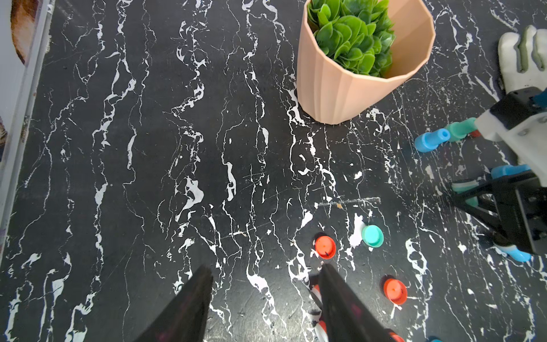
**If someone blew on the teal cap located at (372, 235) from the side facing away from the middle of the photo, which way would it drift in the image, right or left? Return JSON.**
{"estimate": "left"}

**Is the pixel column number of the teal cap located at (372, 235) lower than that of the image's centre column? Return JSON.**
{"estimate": "no"}

